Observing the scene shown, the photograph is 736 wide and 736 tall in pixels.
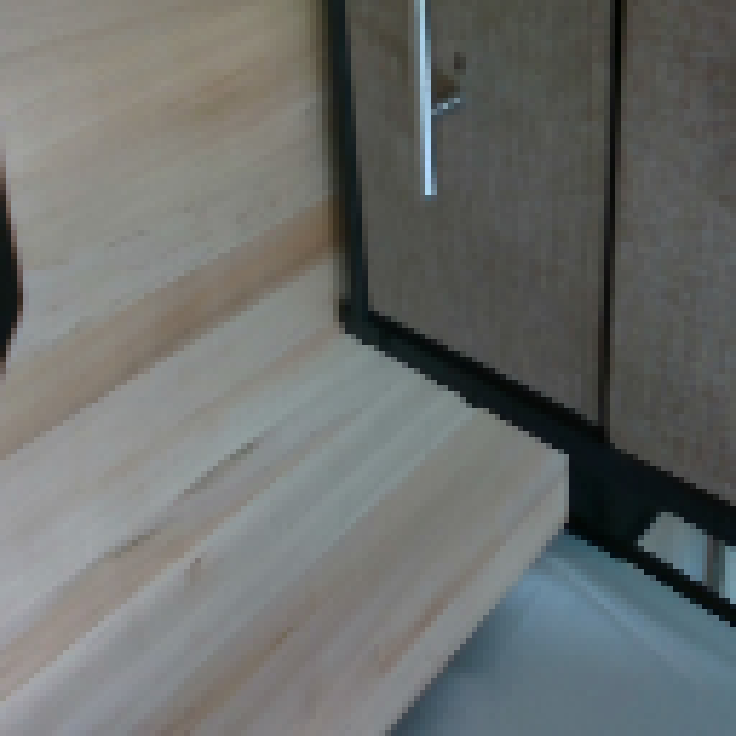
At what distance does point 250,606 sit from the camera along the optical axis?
1.823 feet

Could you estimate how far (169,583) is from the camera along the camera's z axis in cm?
50.3

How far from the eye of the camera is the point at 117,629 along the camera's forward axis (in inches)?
18.98

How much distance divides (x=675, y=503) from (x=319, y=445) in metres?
0.28

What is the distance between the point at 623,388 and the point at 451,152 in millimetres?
150

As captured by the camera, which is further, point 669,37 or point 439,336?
point 439,336

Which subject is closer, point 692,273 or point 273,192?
point 692,273

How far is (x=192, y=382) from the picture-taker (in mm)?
489

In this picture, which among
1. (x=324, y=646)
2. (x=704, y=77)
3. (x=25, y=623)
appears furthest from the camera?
(x=324, y=646)

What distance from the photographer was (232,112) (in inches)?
18.78

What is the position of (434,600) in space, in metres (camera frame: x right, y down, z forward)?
(0.065, 0.177, 0.713)

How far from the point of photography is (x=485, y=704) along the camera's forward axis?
76.0cm

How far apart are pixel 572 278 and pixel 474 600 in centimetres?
42.8

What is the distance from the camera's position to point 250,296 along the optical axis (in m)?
0.51

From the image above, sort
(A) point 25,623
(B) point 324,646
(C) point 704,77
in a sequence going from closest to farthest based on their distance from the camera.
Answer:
(C) point 704,77, (A) point 25,623, (B) point 324,646

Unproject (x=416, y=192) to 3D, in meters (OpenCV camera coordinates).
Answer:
(0.032, -0.086, 0.473)

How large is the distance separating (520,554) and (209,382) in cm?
44.5

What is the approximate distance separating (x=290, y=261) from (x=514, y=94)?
199 millimetres

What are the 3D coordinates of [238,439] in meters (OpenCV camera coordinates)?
(-0.096, 0.041, 0.523)

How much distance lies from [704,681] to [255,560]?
55.1 cm

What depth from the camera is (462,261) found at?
0.46 m

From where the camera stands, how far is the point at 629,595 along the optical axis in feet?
2.88

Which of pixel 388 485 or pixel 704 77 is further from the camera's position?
pixel 388 485
